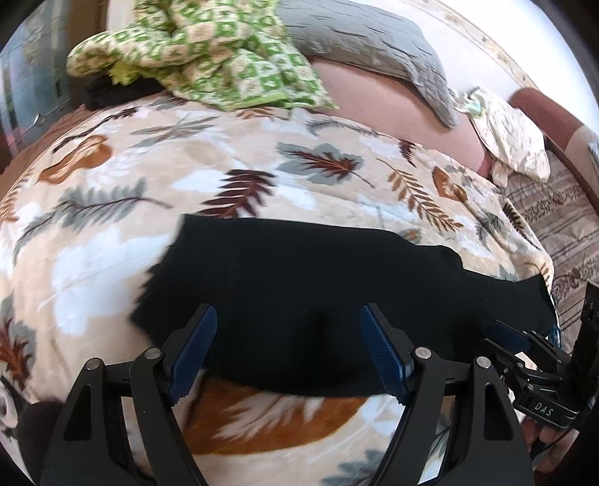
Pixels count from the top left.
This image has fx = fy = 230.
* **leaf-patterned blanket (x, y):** (112, 232)
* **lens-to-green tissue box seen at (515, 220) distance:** Not in the image.
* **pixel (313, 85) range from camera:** 42.3 cm.
